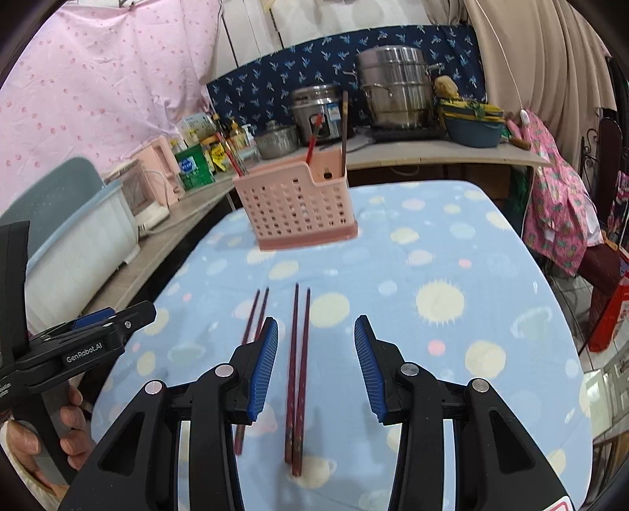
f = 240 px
**Find the distance between the spot at pixel [195, 190] and the camera.**
About 77.6 cm from the camera.

**Say the depth of the spot at pixel [413, 129].**
Its depth is about 71.7 cm.

**Quick one: depth of the spot at pixel [467, 112]?**
Around 53.3 cm.

**Figure out whether the spot at pixel [284, 377] or the spot at pixel [374, 274] is nearer the camera.**
Going with the spot at pixel [284, 377].

